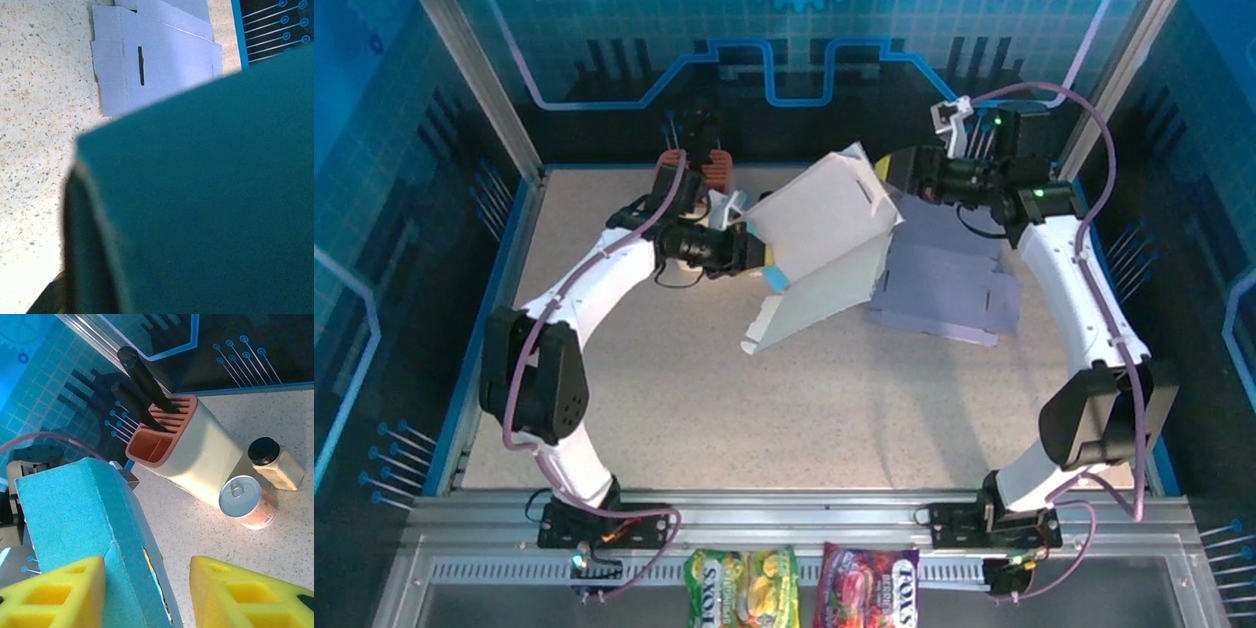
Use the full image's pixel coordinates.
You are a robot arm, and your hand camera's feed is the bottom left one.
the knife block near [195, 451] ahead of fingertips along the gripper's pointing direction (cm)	30.5
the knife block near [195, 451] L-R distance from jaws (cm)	right by 7.8
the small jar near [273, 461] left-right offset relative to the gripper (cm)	right by 18.4
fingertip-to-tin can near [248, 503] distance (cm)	34.7
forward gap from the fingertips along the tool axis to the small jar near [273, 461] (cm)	26.8
